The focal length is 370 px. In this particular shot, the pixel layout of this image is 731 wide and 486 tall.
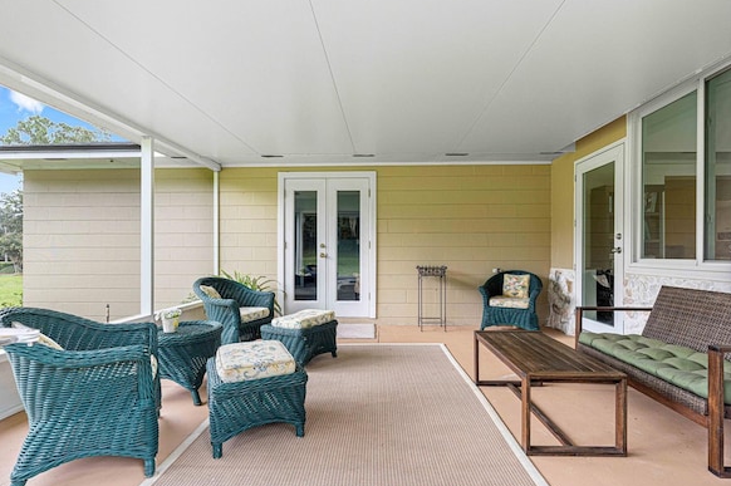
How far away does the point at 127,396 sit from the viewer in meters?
1.82

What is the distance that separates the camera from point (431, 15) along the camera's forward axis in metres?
2.05

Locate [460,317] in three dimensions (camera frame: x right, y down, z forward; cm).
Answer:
(141, 110, 549)

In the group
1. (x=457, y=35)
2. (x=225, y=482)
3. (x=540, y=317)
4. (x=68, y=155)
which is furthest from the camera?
(x=540, y=317)

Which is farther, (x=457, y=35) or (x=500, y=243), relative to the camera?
(x=500, y=243)

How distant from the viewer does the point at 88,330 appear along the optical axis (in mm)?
2195

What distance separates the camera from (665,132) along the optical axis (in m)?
3.34

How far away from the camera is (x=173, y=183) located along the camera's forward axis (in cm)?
557

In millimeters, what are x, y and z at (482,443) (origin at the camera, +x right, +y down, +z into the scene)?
(663, 1133, 2066)

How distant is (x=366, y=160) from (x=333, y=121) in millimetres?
1703

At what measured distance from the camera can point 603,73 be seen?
109 inches

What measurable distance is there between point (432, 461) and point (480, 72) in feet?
8.38

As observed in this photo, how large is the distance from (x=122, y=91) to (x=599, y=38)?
11.4ft

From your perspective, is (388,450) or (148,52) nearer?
(388,450)

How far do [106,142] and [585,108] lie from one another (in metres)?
5.14

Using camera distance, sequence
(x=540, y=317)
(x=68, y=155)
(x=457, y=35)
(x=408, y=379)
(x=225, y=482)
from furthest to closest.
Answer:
(x=540, y=317) > (x=68, y=155) > (x=408, y=379) > (x=457, y=35) > (x=225, y=482)

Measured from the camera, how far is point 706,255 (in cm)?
284

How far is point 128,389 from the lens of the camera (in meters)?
1.82

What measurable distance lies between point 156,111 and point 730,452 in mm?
4874

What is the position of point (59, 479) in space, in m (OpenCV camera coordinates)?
(-1.49, 1.15, 1.82)

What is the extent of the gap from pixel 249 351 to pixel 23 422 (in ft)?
5.46

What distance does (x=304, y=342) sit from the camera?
337cm

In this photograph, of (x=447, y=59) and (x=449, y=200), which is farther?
(x=449, y=200)
